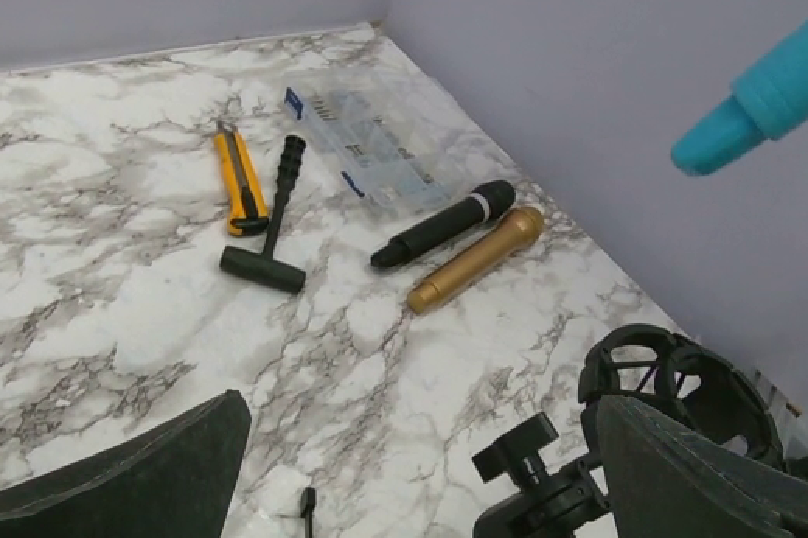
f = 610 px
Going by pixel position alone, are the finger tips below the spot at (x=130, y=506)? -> no
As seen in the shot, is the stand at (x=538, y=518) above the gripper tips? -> no
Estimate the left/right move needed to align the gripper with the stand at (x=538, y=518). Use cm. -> 3.2cm to the right
